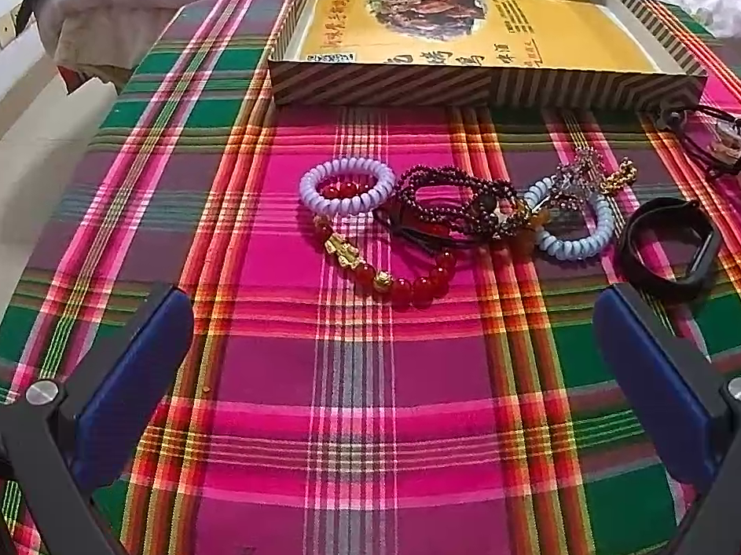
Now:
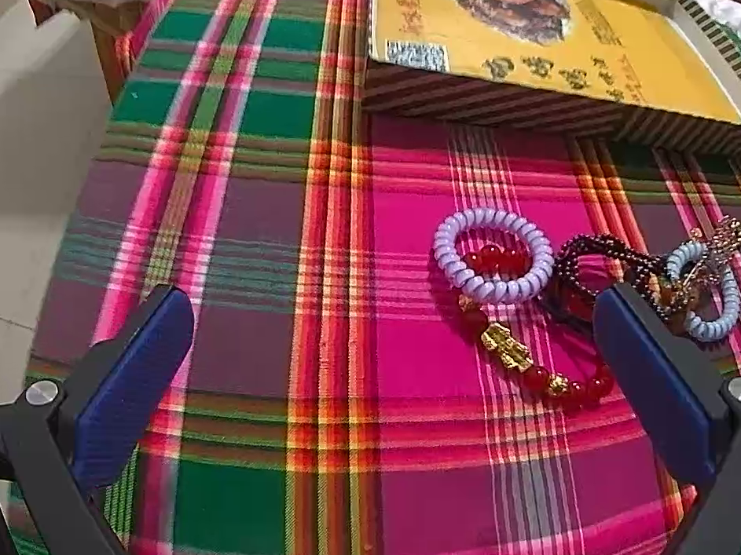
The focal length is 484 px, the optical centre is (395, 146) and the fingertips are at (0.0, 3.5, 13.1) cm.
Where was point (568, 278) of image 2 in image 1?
[406, 201]
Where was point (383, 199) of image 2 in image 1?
[277, 160]
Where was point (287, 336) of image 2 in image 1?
[187, 246]
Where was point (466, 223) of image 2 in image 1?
[331, 168]
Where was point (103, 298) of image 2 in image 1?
[74, 233]
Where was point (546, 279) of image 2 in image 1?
[380, 199]
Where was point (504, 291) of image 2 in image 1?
[337, 206]
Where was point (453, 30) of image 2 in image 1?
[366, 40]
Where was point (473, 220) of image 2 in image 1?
[338, 166]
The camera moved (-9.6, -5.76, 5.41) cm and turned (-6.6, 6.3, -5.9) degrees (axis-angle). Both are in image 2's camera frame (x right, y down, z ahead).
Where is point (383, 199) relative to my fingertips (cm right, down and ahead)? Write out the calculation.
Match in image 1: (277, 160)
Lens distortion: small
Corrected for the turn = (277, 160) rotated by (6.6, -6.3, 5.9) degrees = (220, 88)
Shift in x = 220 - 383 = -163 px
Pixels from centre = 220 - 395 = -175 px
Depth = (focal length · move right - pixels from centre · move ahead) / shift = (484 · (-9.6) - (-175) · 5.41) / (-163) = (-4646.4 - (-946.75)) / (-163) = -3699.65 / (-163) = 22.7 cm
Right of the camera = (x - centre x) · depth / focal length = (383 - 395) · 22.7 / 484 = -0.6 cm
Down from the camera = (y - centre y) · depth / focal length = (199 - 146) · 22.7 / 484 = 2.5 cm
From the fingertips = (right, down, depth) - fingertips = (-0.6, 2.5, 22.7) - (0.0, 3.5, 13.1) = (-0.6, -1.0, 9.6) cm
Is that point where the fingertips would close? no
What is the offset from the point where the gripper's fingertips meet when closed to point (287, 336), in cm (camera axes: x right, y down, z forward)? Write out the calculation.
Match in image 1: (187, 246)
Lens distortion: too large to triangulate
Estimated depth ≈ 16.7 cm
Right of the camera ≈ -4.0 cm
Down from the camera ≈ 7.1 cm
From the fingertips = (right, down, depth) - fingertips = (-4.0, 7.1, 16.7) - (0.0, 3.5, 13.1) = (-4.0, 3.6, 3.6) cm
Is that point where the fingertips would close? no
